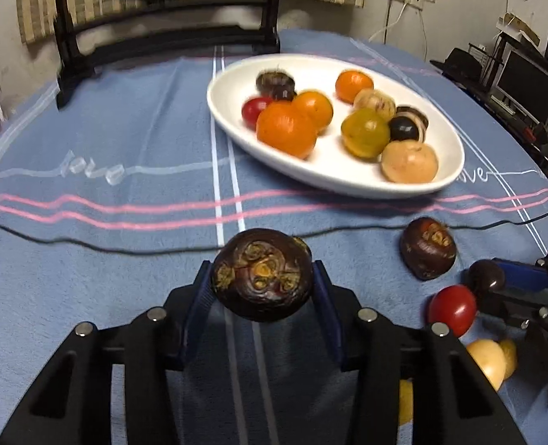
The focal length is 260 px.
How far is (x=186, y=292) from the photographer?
0.093 metres

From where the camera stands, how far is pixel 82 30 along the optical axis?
219 millimetres

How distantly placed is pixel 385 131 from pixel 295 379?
178 mm

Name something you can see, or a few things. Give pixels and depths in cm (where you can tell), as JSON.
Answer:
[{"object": "dark brown water chestnut", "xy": [261, 280]}, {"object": "tablecloth", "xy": [95, 170], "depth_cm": 16.6}]

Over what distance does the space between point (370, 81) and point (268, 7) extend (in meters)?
0.210

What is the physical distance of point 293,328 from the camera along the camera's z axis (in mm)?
120

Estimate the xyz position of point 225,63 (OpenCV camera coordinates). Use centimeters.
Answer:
(-7.3, -24.4, 33.2)

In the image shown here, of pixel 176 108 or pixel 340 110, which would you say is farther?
pixel 340 110

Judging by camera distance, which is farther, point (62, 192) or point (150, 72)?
point (150, 72)

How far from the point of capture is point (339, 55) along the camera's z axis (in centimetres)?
37.1

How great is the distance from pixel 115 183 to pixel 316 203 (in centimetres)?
14.7

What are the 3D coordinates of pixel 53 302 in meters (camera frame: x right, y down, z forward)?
(-0.127, 0.051, 0.101)

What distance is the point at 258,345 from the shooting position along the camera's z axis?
11.4cm

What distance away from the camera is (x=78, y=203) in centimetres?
14.4

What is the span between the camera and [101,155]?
0.178m

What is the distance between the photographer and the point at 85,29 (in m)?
0.221
